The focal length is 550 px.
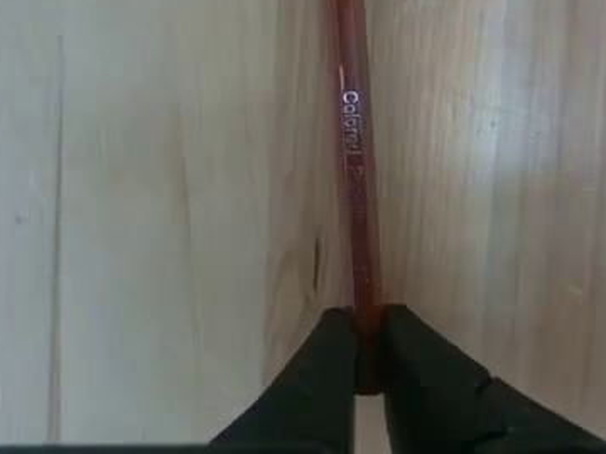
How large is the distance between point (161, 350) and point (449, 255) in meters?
0.053

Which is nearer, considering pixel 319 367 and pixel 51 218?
pixel 319 367

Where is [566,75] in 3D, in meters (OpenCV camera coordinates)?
(0.042, -0.024, 0.087)

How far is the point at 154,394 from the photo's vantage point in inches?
3.92

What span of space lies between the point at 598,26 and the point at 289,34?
4.9 cm

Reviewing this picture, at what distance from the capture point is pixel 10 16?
0.094m

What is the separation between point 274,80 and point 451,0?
0.102 feet

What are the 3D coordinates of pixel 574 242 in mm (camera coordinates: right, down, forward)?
(45, 3, 90)

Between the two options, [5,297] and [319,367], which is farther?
[5,297]

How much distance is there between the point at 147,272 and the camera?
0.097 m

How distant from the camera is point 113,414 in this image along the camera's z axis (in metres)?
0.101

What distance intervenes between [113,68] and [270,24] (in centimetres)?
2.8

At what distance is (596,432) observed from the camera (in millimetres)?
93

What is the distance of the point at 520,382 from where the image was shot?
93 mm

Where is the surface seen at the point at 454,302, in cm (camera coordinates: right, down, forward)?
(2.6, 1.3, 9.3)

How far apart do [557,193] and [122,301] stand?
0.077m

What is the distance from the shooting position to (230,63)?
0.300ft

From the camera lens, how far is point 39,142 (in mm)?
96

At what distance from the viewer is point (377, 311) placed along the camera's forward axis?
95mm

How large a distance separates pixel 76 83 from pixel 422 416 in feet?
0.252
